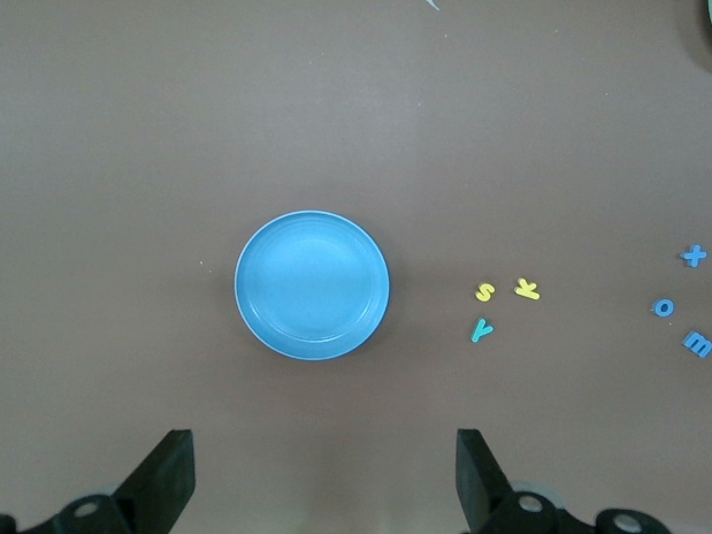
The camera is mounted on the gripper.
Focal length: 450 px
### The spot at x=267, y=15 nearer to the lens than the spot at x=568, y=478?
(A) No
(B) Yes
B

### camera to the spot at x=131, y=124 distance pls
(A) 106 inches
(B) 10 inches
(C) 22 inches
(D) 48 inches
C

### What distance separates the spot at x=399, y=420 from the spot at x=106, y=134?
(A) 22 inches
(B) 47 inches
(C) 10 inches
A

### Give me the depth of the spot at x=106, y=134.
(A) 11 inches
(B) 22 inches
B

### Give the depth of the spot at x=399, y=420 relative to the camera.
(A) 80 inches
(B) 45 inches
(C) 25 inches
C

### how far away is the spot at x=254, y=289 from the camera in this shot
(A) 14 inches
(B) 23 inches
B

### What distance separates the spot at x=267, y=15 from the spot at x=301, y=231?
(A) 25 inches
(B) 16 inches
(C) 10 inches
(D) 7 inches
C

